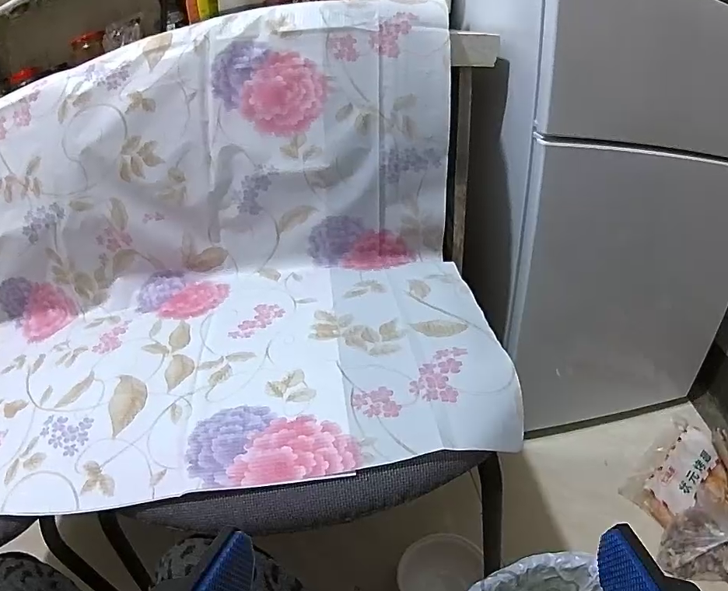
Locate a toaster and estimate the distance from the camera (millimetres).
This image doesn't seem to have a toaster in it.
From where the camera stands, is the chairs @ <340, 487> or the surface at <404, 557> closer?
The chairs @ <340, 487>.
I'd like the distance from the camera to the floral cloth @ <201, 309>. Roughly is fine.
Roughly 573 millimeters.
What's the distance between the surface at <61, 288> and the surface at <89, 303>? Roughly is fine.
Roughly 54 millimeters.
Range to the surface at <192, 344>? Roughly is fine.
Roughly 506 millimeters.
